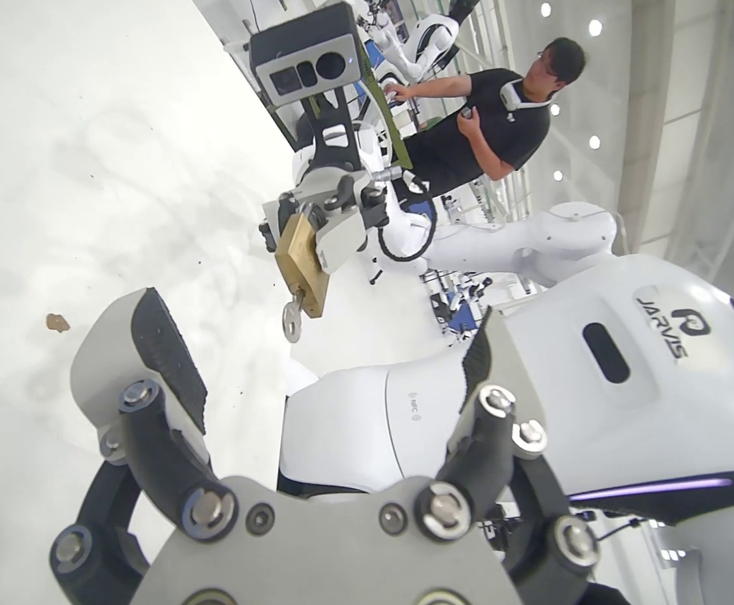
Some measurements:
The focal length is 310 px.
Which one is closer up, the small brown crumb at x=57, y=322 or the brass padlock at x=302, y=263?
The brass padlock is closest.

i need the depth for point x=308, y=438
Maybe 18.3 inches.

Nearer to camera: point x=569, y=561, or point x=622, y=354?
Point x=569, y=561 is the nearer one.

